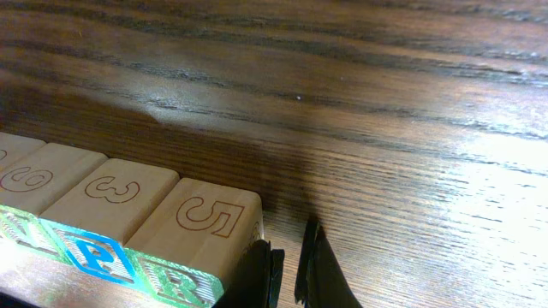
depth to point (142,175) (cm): 9
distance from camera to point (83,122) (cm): 10
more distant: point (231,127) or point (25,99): point (25,99)
